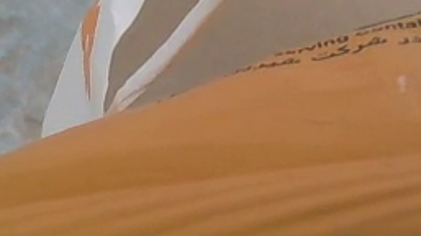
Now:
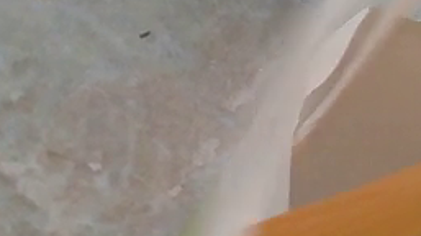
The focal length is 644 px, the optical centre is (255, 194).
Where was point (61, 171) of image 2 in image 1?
[36, 137]
